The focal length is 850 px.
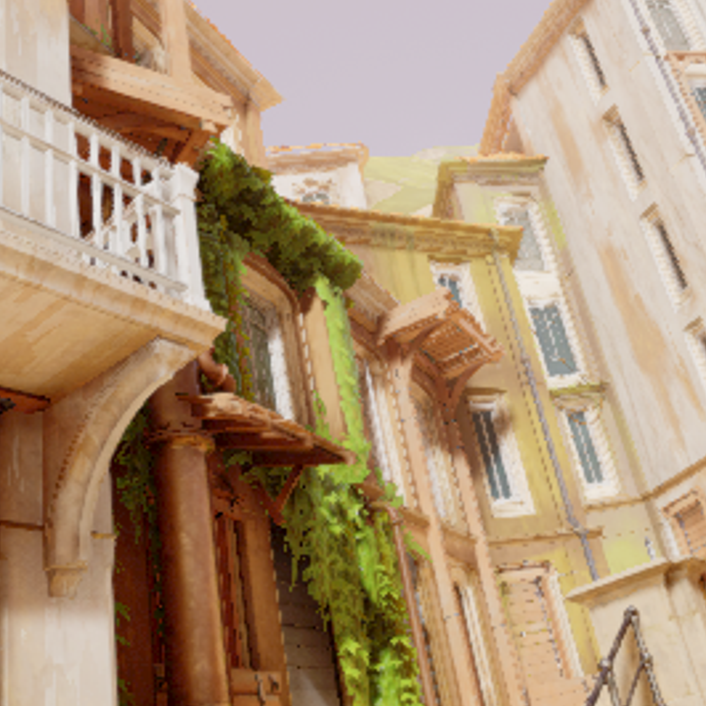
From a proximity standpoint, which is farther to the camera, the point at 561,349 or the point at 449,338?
the point at 561,349

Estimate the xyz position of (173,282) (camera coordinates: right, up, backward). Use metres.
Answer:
(-0.95, 0.39, -5.17)

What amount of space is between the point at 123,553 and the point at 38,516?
3712 mm

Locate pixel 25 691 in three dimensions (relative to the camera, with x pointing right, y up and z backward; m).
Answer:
(-1.57, -1.69, -4.61)

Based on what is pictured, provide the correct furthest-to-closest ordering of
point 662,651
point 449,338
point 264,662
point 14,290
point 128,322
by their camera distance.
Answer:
1. point 449,338
2. point 264,662
3. point 662,651
4. point 128,322
5. point 14,290

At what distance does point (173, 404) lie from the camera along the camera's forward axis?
9361mm

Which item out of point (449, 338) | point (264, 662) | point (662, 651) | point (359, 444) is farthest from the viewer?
point (449, 338)

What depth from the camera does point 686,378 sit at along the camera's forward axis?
70.7ft

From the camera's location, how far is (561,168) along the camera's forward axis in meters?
27.4

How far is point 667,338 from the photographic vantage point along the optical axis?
879 inches

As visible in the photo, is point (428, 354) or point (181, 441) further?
point (428, 354)

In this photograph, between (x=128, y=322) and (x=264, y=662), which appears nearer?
(x=128, y=322)

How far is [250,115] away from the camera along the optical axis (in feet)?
71.8

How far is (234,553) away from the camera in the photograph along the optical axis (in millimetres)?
10776

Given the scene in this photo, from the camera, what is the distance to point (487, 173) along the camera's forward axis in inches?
1107

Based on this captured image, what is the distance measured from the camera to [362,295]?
16.7 meters

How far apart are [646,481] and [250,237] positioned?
14.0m

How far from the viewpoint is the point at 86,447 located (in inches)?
201

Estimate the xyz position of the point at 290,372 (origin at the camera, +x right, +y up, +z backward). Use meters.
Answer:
(-0.87, -0.34, -14.14)

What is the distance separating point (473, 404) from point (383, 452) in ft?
16.3

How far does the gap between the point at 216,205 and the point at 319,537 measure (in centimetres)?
522

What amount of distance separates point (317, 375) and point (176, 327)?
370 inches

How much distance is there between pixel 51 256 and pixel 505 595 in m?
14.6
